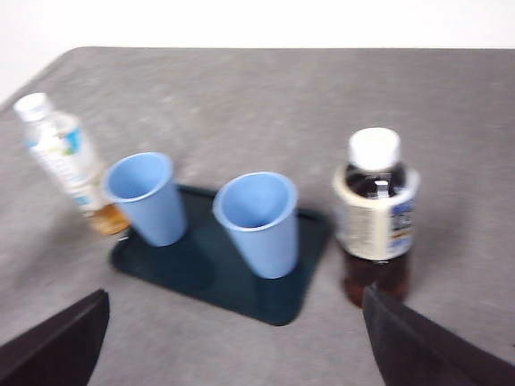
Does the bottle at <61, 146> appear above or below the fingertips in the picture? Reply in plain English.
The bottle at <61, 146> appears above the fingertips in the picture.
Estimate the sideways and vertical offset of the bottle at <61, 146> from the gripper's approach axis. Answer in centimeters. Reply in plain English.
Aligning the claw with the bottle at <61, 146> in the gripper's frame takes 20.8 centimetres to the left and 3.8 centimetres down.
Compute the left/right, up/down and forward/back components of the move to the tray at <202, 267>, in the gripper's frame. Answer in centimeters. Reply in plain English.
In the end effector's own frame, reaching the tray at <202, 267> takes a move of 4.2 centimetres to the left, 18.4 centimetres down and 33.7 centimetres forward.
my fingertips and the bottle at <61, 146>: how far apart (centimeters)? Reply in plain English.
The distance from the fingertips to the bottle at <61, 146> is 42.5 centimetres.
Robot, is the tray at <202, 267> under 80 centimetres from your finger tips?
yes
